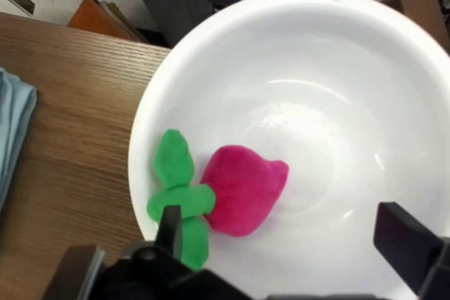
Can I get the width of the beetroot plushie at pixel (245, 179)? approximately 54 mm
